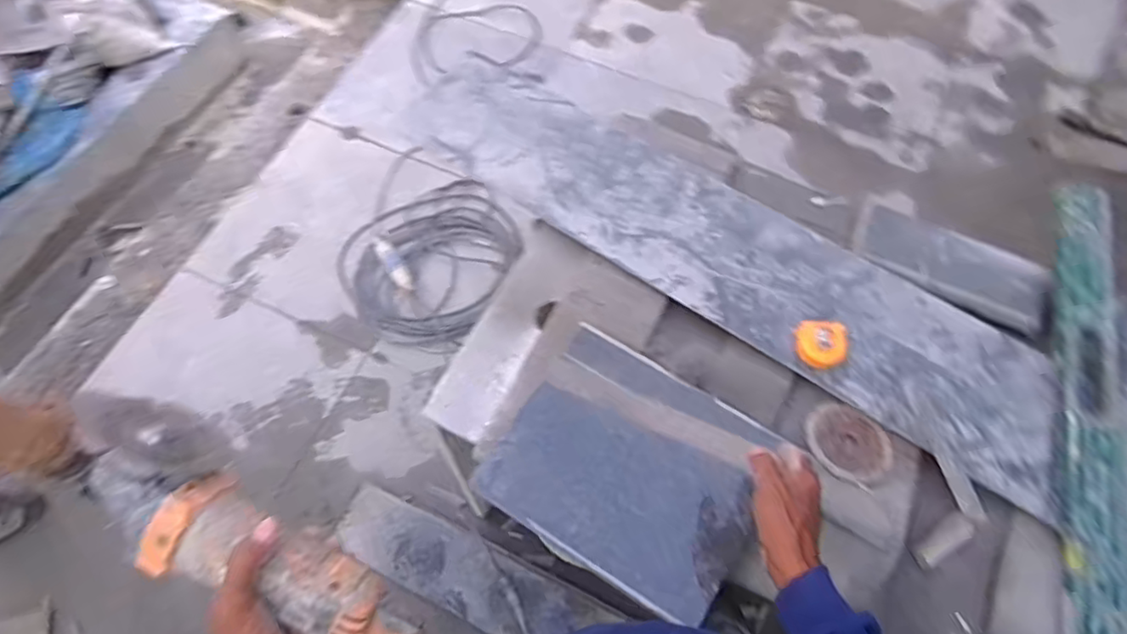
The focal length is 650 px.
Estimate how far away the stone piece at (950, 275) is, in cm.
91.9
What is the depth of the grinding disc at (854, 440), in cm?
81.1
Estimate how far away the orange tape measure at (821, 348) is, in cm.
84.5
